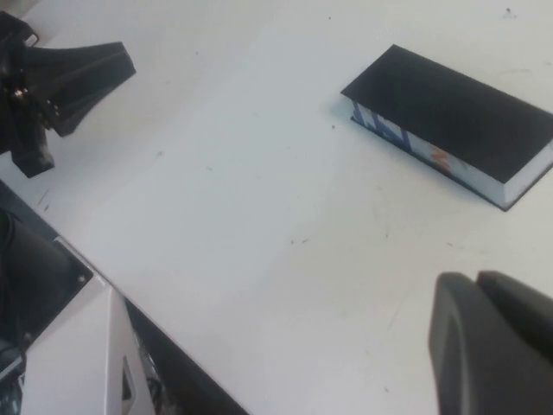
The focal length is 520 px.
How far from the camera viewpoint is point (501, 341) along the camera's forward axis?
0.088 metres

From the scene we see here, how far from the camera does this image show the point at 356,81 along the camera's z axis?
47.3cm

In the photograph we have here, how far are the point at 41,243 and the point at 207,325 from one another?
162 millimetres

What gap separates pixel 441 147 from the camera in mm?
404

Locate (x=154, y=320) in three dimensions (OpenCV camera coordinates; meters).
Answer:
(-0.104, 0.088, 0.454)

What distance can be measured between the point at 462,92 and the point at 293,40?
9.29 inches

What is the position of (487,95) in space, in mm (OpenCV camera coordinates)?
(165, -95, 410)

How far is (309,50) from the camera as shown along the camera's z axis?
22.53 inches

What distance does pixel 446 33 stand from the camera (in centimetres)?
51.5

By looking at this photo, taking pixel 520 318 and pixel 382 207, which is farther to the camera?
pixel 382 207

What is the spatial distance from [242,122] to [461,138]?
0.235 meters

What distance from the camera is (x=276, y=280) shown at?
0.430m

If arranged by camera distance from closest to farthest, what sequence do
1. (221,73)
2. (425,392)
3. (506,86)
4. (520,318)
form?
(520,318) → (425,392) → (506,86) → (221,73)

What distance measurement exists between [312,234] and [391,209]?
0.224 feet

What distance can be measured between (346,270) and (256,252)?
0.085 meters

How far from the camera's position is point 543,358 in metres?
0.083

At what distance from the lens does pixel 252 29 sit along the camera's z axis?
629 mm

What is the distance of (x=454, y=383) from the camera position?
0.078 m

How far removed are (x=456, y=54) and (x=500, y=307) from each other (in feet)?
1.480

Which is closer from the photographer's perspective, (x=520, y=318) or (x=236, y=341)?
(x=520, y=318)

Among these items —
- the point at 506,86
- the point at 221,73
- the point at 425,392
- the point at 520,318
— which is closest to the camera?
the point at 520,318

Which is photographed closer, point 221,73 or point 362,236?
point 362,236

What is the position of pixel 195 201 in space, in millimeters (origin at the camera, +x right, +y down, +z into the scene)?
(-78, -16, 513)
